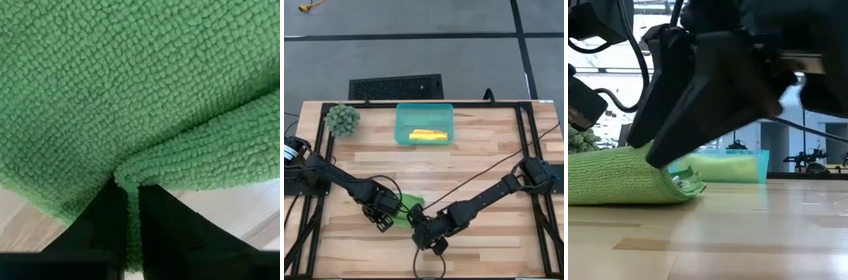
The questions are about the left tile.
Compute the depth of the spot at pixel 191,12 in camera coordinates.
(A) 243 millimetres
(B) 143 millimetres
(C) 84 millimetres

(C) 84 millimetres

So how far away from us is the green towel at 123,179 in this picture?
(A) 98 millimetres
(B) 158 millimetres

(A) 98 millimetres

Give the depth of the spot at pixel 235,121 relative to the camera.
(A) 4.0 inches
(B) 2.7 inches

(A) 4.0 inches

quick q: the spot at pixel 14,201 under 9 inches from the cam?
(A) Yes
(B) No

(A) Yes

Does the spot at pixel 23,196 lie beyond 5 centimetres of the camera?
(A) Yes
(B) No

(A) Yes

